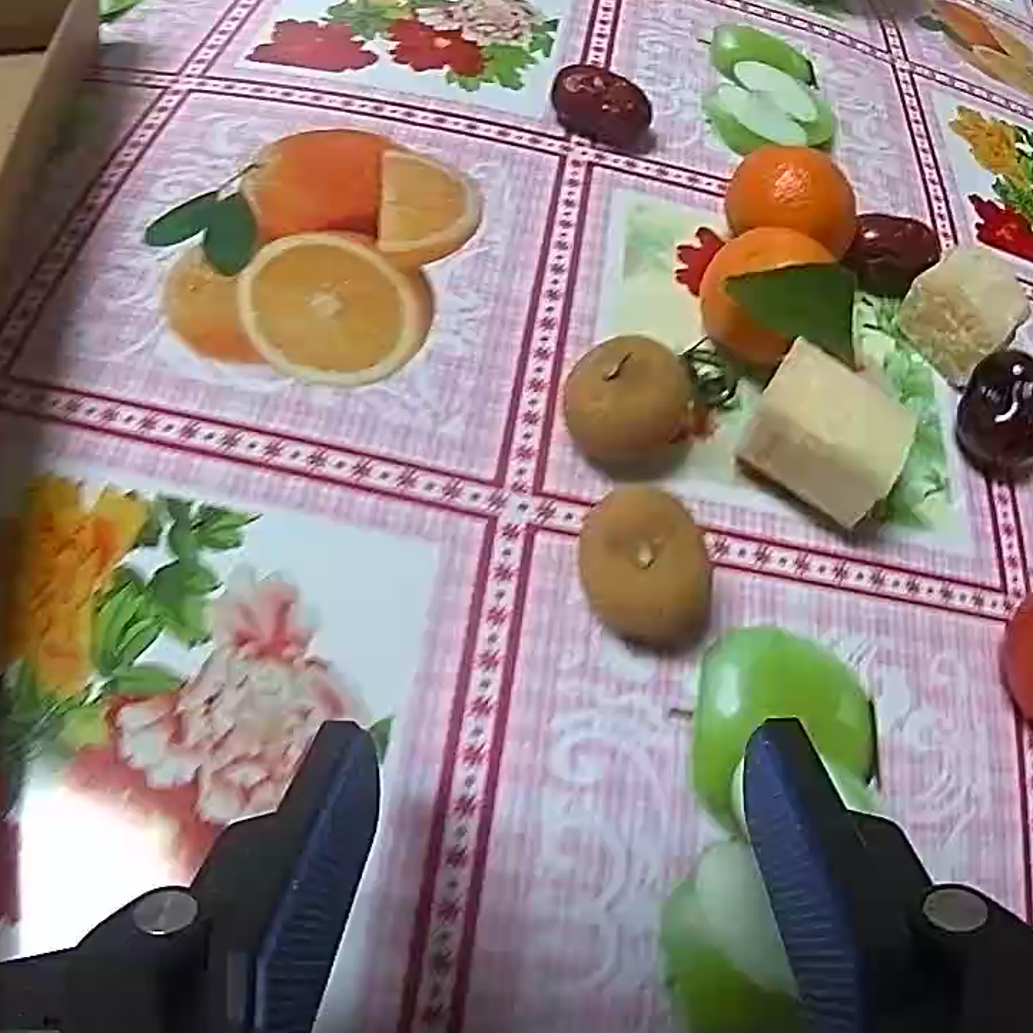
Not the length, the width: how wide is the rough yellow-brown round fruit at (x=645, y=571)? around 2.4 centimetres
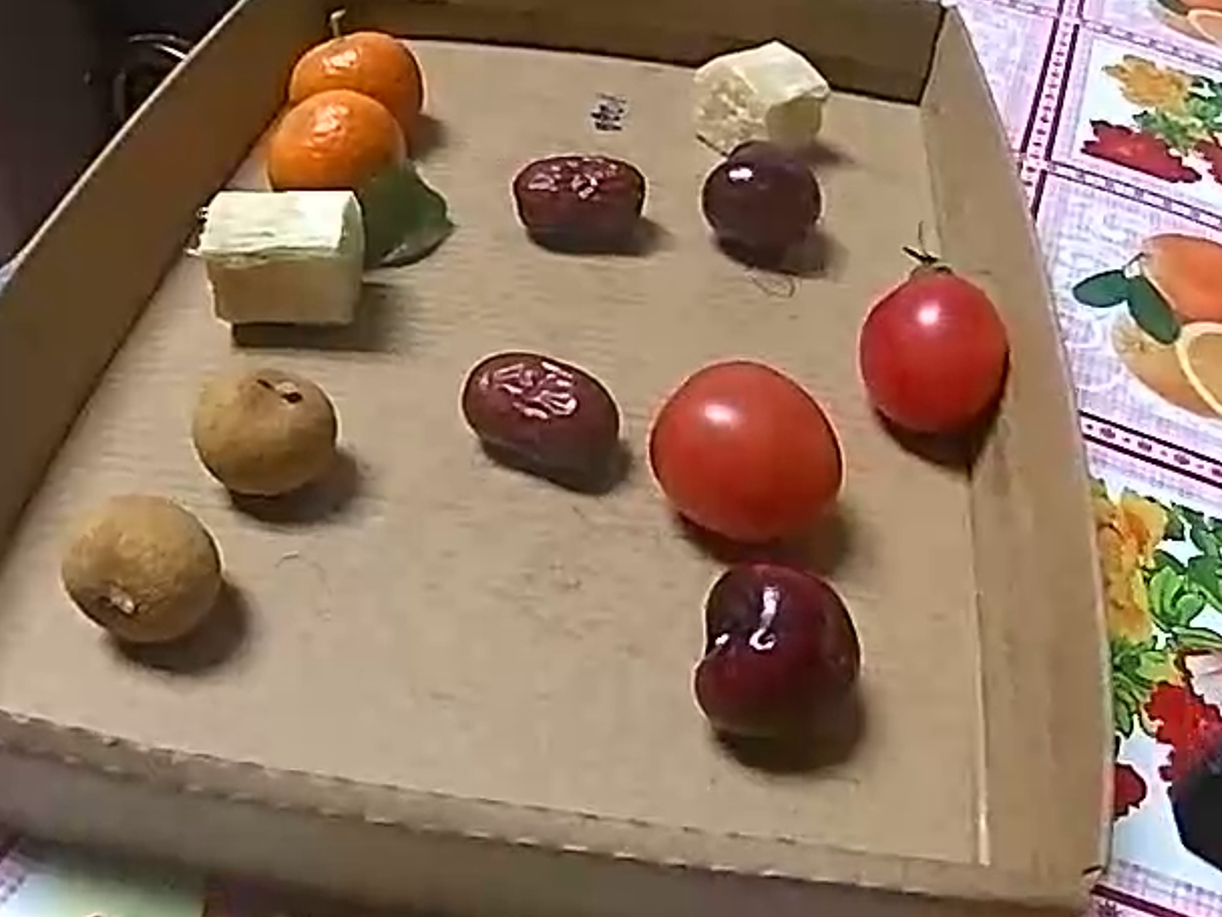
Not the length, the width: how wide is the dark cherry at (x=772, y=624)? around 2.6 centimetres
